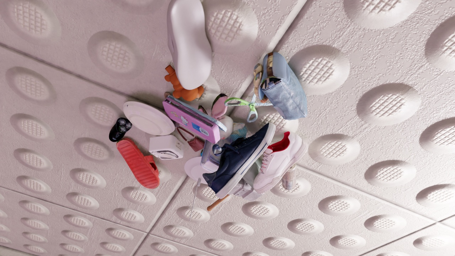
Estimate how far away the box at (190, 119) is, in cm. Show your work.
Edges: (162, 103), (220, 134)
Physical size across the view ~ 19.5 cm
Size in pixels = sqrt((220 - 162)**2 + (134 - 103)**2) = 66 px
Focal length ~ 330 px
Depth = focal length * physical size / size in pixels = 330 * 19.5 / 66 = 97.5 cm
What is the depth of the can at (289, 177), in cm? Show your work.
Edges: (292, 165), (292, 189)
Physical size across the view ~ 8.8 cm
Size in pixels = 189 - 165 = 24 px
Depth = focal length * physical size / size in pixels = 330 * 8.8 / 24 = 121.0 cm
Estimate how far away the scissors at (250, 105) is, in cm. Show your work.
Edges: (227, 98), (256, 119)
Physical size across the view ~ 10.7 cm
Size in pixels = sqrt((256 - 227)**2 + (119 - 98)**2) = 36 px
Depth = focal length * physical size / size in pixels = 330 * 10.7 / 36 = 98.1 cm
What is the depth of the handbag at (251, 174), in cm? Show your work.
Edges: (260, 157), (248, 184)
Physical size across the view ~ 10.5 cm
Size in pixels = sqrt((260 - 248)**2 + (184 - 157)**2) = 30 px
Depth = focal length * physical size / size in pixels = 330 * 10.5 / 30 = 115.5 cm
